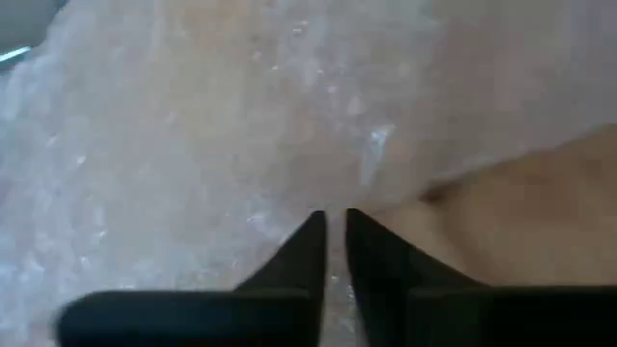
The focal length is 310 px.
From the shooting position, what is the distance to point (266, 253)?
0.119 meters

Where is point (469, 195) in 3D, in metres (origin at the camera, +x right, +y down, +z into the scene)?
(0.054, 0.007, 0.104)

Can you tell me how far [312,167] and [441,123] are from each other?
0.051m

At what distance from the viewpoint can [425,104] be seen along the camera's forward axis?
11.9 centimetres

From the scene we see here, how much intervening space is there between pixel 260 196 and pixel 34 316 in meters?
0.123

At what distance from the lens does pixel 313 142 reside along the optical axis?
12.9 centimetres

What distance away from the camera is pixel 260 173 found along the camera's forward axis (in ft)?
0.430

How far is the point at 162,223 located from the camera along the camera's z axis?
0.457 ft

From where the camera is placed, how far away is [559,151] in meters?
0.100

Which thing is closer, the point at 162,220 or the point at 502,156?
the point at 502,156

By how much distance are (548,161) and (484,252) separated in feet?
0.121

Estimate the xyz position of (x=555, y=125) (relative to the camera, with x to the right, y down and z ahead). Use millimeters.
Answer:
(83, -16, 103)

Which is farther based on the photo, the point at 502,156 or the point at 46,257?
the point at 46,257

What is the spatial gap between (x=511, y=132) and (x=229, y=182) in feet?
0.357

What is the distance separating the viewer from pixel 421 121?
0.117m

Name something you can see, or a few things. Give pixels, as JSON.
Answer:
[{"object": "bubble wrap", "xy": [242, 126]}]

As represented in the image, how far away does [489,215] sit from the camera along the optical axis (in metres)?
0.098

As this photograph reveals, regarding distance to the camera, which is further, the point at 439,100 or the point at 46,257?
the point at 46,257
